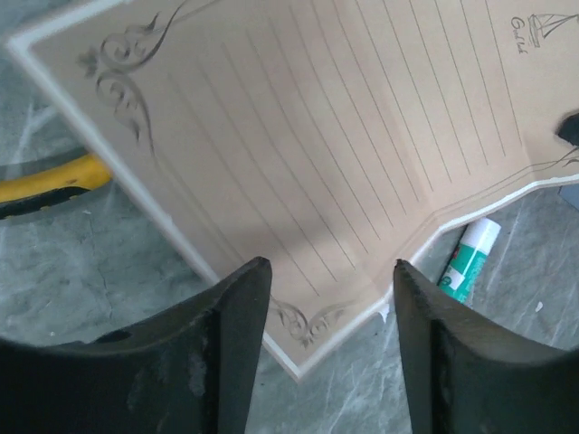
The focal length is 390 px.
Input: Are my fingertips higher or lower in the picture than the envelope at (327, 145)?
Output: lower
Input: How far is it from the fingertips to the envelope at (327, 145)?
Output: 69mm
